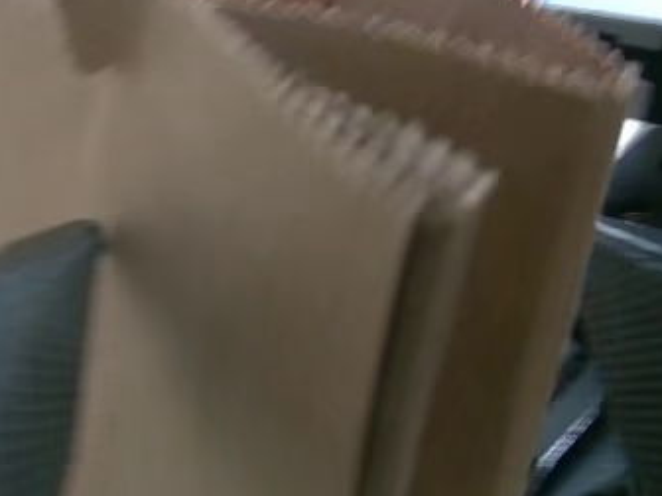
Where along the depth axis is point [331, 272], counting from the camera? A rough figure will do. The camera is 7 centimeters from point [331, 272].
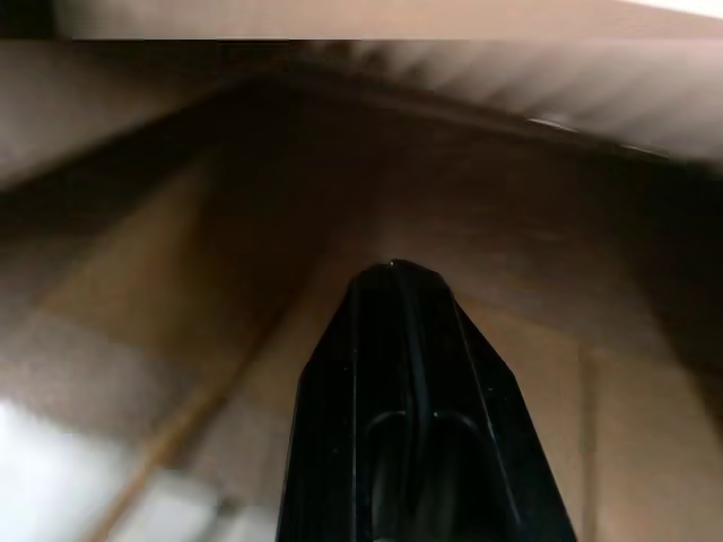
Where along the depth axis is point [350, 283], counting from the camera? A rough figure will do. The camera is 9 centimeters from point [350, 283].
